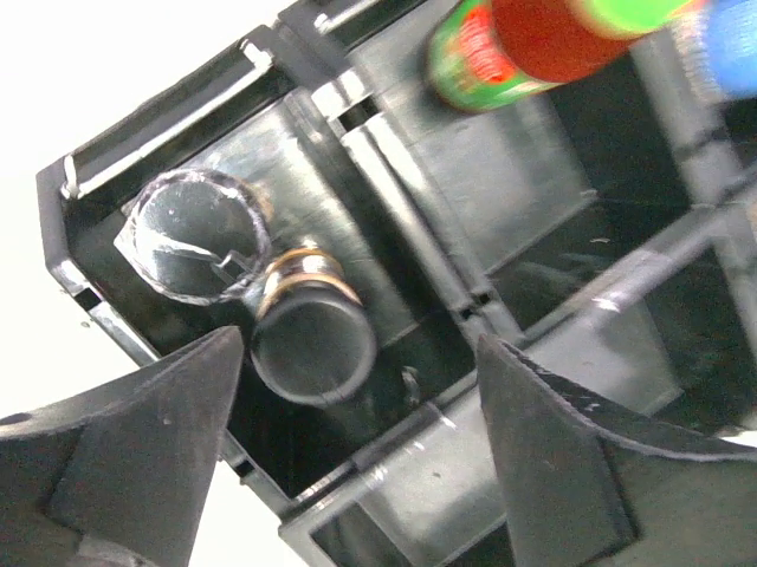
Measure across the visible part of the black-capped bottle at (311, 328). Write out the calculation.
True size ≈ 4.0 cm
Endpoints: (252, 358), (361, 304)
Size in the image = √((361 − 252)² + (358 − 304)²) = 122 px
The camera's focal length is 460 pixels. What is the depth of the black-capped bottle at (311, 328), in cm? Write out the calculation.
Distance from the camera = focal length × true size / size in the image = 460 × 4.0 / 122 = 15.1 cm
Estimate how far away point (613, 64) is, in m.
0.197
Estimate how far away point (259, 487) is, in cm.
18.8
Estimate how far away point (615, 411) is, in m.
0.084
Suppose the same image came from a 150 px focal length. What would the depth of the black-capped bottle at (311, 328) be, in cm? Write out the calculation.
Distance from the camera = focal length × true size / size in the image = 150 × 4.0 / 122 = 4.9 cm
